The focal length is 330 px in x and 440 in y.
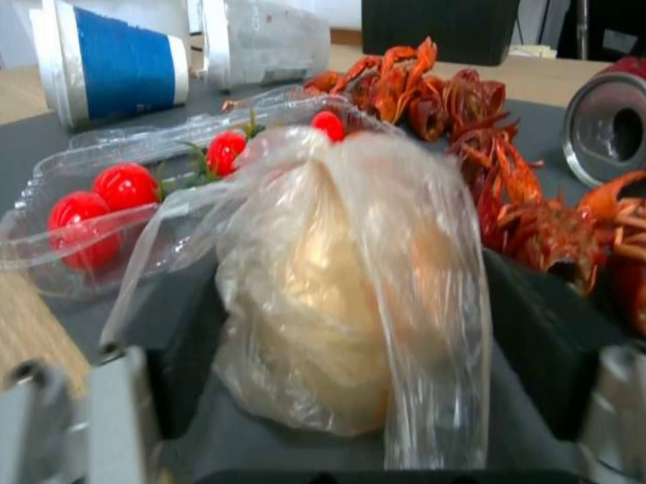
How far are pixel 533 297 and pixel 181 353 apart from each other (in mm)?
98

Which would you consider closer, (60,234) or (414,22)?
(60,234)

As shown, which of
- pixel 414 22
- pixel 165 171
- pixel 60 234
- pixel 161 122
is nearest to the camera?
pixel 60 234

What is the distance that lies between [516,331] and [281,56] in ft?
1.261

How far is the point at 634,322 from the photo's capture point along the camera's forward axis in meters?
0.120

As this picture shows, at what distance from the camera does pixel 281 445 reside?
0.106 meters

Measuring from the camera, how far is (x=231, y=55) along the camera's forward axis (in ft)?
1.251

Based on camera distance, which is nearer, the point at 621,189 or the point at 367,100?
the point at 621,189

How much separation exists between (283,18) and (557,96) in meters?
0.319

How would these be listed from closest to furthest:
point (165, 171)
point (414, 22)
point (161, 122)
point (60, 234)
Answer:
point (60, 234)
point (165, 171)
point (161, 122)
point (414, 22)

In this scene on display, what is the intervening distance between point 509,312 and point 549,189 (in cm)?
14.9

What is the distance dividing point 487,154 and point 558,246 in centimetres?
8.1

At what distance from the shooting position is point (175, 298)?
95 millimetres

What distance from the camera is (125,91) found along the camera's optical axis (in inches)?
12.96

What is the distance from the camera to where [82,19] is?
29.6 centimetres

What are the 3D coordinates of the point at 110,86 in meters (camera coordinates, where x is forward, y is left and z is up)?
(0.318, 0.205, 0.113)

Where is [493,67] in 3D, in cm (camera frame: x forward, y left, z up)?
(49.1, -25.6, 19.8)

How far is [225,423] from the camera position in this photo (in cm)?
11.2

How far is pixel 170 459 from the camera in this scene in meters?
0.104

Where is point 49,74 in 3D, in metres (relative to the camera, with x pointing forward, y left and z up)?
(0.291, 0.240, 0.111)

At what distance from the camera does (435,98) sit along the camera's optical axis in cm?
27.6

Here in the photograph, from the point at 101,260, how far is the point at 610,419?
187 mm

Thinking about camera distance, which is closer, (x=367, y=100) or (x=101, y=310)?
(x=101, y=310)
